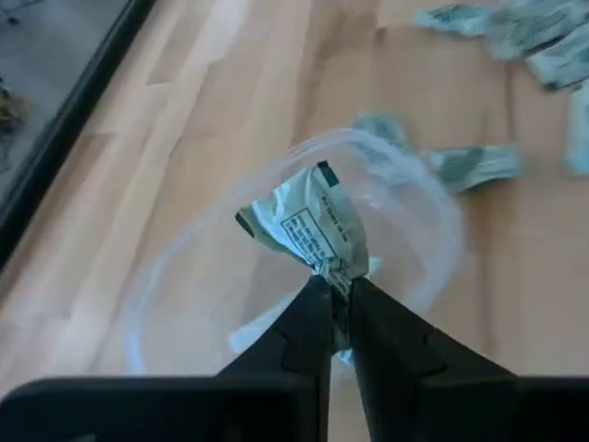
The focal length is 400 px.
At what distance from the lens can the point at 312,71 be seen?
28.9 centimetres

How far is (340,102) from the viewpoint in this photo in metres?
0.262

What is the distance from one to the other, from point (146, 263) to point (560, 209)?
233mm

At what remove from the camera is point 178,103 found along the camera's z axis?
1.100ft

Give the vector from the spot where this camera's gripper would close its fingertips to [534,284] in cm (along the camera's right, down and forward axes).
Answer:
(8.9, 0.6, 5.5)

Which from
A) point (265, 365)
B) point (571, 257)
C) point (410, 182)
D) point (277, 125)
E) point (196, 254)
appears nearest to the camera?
point (265, 365)

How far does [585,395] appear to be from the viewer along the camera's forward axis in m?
0.034

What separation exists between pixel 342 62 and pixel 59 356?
0.881 ft

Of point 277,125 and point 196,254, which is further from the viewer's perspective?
point 277,125

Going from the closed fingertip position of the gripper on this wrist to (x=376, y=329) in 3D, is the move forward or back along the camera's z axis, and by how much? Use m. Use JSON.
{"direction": "back", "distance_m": 0.035}

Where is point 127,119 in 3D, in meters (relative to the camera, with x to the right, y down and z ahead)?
(-0.147, -0.089, 0.354)

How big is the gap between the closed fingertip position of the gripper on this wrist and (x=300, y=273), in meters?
0.102

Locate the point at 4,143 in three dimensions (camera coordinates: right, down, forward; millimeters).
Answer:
(-1724, -463, 2388)

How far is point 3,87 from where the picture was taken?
2.695 m

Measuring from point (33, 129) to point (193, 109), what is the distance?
2500 mm

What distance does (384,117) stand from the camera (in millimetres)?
232

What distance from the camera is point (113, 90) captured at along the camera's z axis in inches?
15.33

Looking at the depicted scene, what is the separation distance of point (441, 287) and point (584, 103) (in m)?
0.116

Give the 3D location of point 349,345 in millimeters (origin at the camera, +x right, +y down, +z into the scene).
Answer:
(14, 31, 99)

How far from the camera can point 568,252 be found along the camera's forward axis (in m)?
0.165

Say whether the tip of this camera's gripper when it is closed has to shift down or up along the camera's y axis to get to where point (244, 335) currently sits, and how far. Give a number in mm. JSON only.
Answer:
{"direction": "down", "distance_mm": 39}

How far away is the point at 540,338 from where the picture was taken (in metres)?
0.154

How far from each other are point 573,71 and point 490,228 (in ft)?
0.328

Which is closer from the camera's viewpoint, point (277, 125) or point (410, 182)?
point (410, 182)

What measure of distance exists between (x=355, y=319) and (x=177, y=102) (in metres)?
0.297

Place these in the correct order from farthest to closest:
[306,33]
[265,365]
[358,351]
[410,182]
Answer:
1. [306,33]
2. [410,182]
3. [358,351]
4. [265,365]

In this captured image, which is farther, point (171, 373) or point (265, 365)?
point (171, 373)
